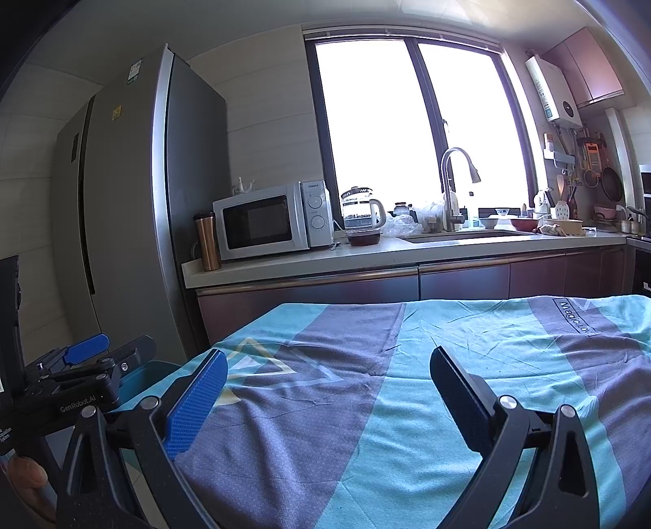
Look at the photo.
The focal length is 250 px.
Depth of the spot at pixel (541, 300) from the viewer? (Unit: meters)
0.36 m
Distance, the spot at pixel (131, 311) to the spot at pixel (216, 134)? (Unit: meters)
0.93 m
quick q: the spot at pixel (216, 134) under 1.4 m from the cam?
Yes
